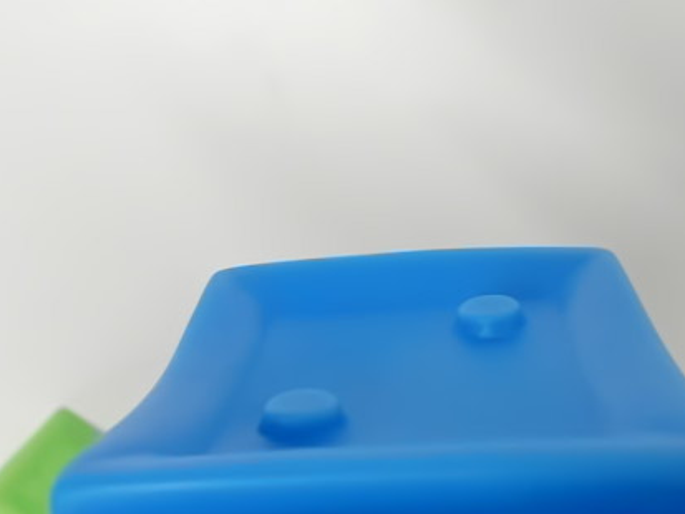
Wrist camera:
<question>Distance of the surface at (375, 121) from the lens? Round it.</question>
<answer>10 in</answer>
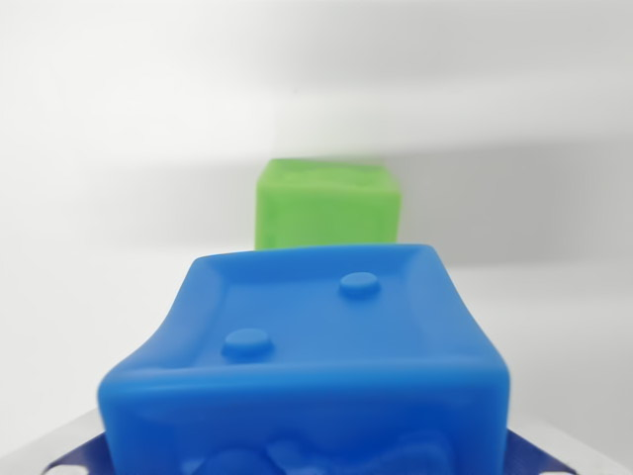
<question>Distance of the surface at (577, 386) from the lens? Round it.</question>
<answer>10 in</answer>
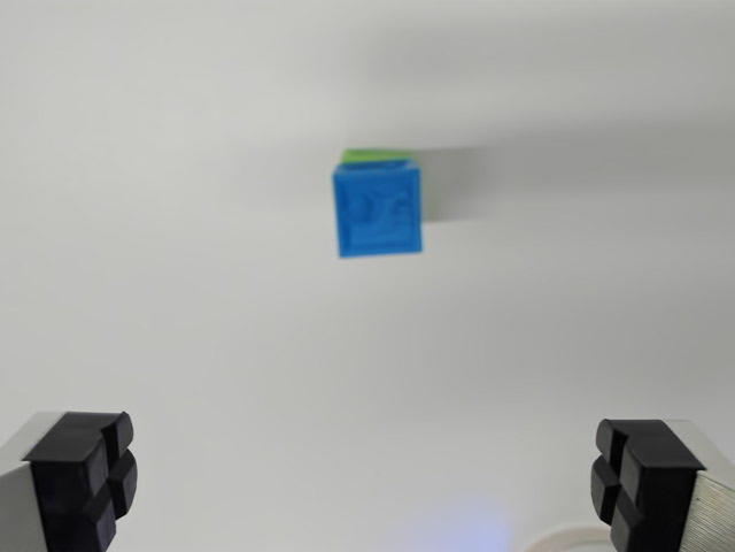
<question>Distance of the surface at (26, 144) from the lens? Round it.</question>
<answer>18 in</answer>
